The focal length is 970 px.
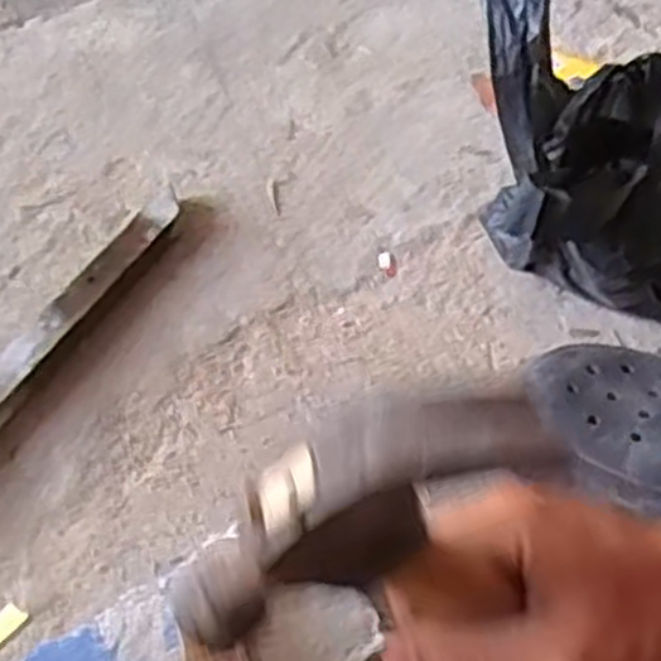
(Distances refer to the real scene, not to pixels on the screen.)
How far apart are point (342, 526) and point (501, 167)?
23.52 inches

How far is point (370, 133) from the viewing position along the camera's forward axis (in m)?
0.862

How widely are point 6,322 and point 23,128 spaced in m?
0.217

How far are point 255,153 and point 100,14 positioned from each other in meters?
0.266

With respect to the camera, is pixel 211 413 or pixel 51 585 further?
pixel 211 413

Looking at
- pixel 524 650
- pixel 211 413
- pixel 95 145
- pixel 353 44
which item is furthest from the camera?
pixel 353 44

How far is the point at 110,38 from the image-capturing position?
928 mm

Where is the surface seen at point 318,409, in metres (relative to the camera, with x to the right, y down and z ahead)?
(-0.009, 0.054, 0.674)

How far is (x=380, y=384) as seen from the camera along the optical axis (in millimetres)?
688

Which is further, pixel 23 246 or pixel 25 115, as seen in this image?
pixel 25 115

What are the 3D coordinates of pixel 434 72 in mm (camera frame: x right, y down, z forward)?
(96, -242, 921)

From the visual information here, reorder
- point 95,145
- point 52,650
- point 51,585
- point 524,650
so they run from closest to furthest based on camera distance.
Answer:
point 524,650 → point 52,650 → point 51,585 → point 95,145

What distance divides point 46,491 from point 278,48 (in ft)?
1.671

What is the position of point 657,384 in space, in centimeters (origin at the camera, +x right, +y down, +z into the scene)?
(20.0, 3.3, 62.5)

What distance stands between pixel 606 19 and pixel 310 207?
1.327 ft

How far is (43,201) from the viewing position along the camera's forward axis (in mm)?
782

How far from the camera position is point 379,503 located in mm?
286

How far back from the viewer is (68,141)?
2.726 ft

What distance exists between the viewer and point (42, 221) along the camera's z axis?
30.30 inches

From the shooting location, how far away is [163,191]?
0.774m

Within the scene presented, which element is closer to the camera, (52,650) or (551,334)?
(52,650)

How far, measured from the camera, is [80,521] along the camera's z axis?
61.0 centimetres

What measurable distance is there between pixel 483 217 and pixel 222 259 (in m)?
0.214
